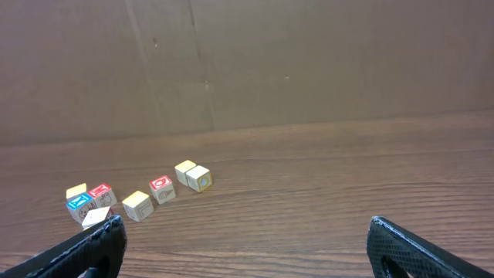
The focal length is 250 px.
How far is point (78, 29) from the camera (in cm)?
57.4
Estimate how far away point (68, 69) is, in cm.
62.1
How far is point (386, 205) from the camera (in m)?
0.34
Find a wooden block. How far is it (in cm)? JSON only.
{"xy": [137, 205], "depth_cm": 36.7}
